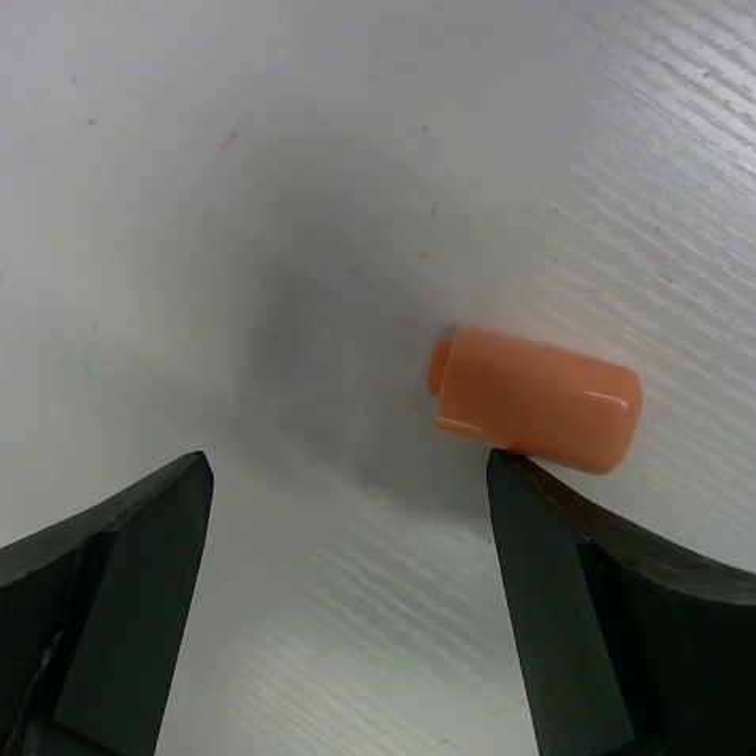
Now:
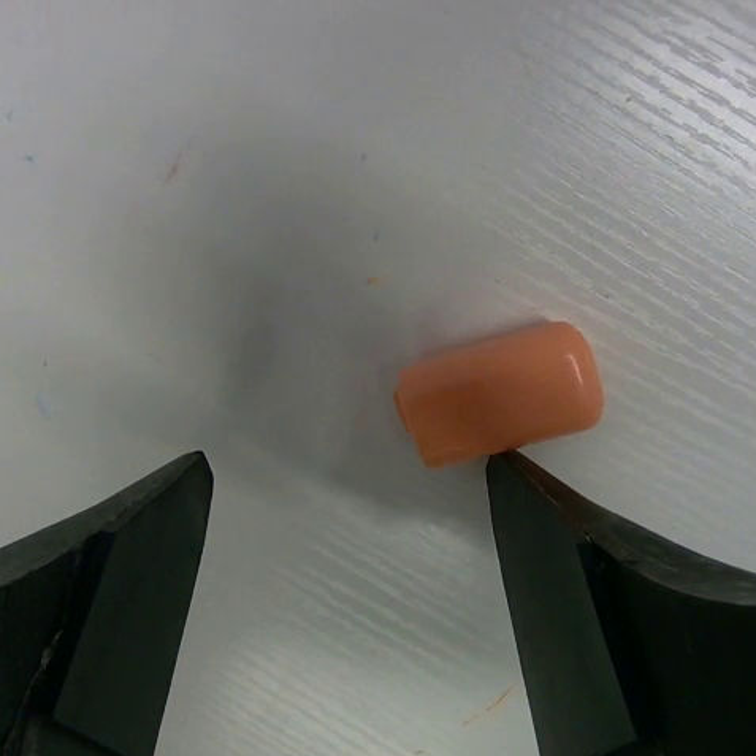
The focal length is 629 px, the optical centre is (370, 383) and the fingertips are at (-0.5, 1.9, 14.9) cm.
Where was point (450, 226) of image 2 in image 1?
[510, 204]
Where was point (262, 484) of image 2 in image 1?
[284, 470]
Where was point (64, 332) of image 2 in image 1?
[108, 304]
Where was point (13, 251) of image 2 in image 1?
[67, 216]
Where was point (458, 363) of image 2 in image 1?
[508, 345]
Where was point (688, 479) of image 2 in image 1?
[744, 475]
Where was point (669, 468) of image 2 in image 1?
[725, 463]
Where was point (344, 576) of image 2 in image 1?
[378, 558]
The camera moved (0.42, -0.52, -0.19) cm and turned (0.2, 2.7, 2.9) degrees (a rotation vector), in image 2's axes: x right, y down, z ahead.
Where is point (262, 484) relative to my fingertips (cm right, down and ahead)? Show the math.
Same point in image 1: (284, 470)
Lens distortion: small
Corrected for the turn = (284, 470) rotated by (-0.2, -2.7, -2.9) degrees = (258, 478)
Disparity in y = 478 - 484 = -6 px, too small to triangulate
Depth ≈ 16.4 cm
Right of the camera = (x - centre x) × depth / focal length = (262 - 370) × 16.4 / 629 = -2.8 cm
Down from the camera = (y - centre y) × depth / focal length = (484 - 383) × 16.4 / 629 = 2.6 cm
From the fingertips = (right, down, depth) - fingertips = (-2.8, 2.6, 16.4) - (-0.5, 1.9, 14.9) = (-2.3, 0.7, 1.5) cm
If I closed now, would that point be between the fingertips? maybe
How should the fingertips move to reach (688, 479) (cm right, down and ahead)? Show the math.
Same point in image 1: (744, 475)
Lens distortion: small
Corrected for the turn = (744, 475) rotated by (-0.2, -2.7, -2.9) degrees = (709, 457)
Disparity in y = 457 - 479 = -22 px
Pixels from centre = 457 - 383 = 74 px
Depth = (focal length × move down - pixels from centre × move ahead) / disparity = (629 × (-0.52) - 74 × (-0.19)) / (-22) = (-327.08 - (-14.06)) / (-22) = -313.02 / (-22) = 14.2 cm
Right of the camera = (x - centre x) × depth / focal length = (688 - 370) × 14.2 / 629 = 7.2 cm
Down from the camera = (y - centre y) × depth / focal length = (479 - 383) × 14.2 / 629 = 2.2 cm
From the fingertips = (right, down, depth) - fingertips = (7.2, 2.2, 14.2) - (-0.5, 1.9, 14.9) = (7.7, 0.3, -0.7) cm
If I closed now, would that point be between the fingertips? no
